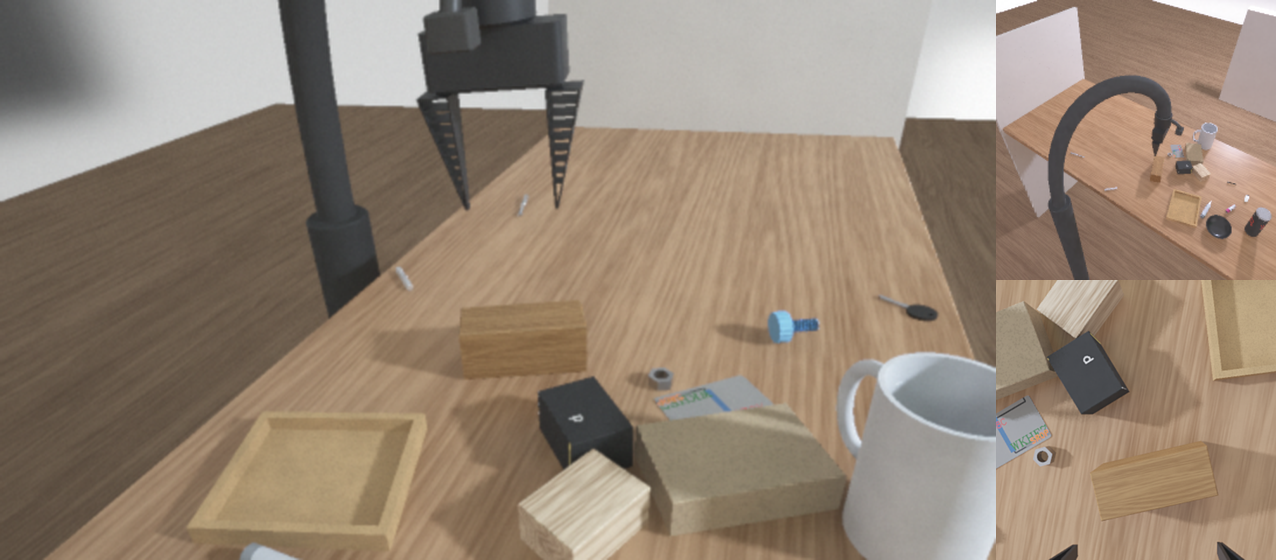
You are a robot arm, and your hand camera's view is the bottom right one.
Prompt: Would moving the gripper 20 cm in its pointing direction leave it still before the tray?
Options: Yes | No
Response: No

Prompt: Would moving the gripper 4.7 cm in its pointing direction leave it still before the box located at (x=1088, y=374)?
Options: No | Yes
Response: Yes

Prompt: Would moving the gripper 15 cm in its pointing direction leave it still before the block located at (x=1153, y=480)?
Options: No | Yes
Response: No

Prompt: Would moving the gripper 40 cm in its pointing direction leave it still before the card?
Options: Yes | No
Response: No

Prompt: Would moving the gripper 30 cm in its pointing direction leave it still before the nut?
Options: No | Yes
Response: No

